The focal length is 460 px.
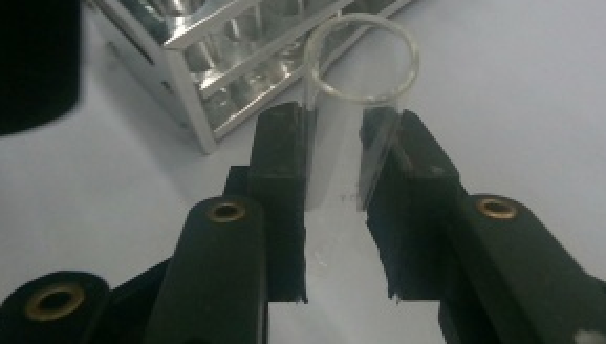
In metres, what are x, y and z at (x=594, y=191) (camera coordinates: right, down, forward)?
(0.125, 0.008, 0.196)

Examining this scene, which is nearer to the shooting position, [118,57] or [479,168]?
[479,168]

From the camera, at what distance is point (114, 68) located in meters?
0.243

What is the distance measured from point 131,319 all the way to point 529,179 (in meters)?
0.183

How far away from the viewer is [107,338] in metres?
0.060

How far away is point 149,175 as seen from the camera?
21.0 cm

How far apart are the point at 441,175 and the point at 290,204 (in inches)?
1.03

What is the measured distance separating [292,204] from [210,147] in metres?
0.140

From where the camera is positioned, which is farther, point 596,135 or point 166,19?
point 596,135

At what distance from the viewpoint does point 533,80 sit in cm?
22.6

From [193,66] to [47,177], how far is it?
0.096m

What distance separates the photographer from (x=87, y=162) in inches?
8.45

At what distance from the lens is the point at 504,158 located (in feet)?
0.675

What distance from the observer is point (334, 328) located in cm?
17.4

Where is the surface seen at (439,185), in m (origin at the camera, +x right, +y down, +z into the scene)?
(0.023, 0.002, 0.077)

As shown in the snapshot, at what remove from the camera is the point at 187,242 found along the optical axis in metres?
0.066

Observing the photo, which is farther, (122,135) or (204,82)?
(122,135)

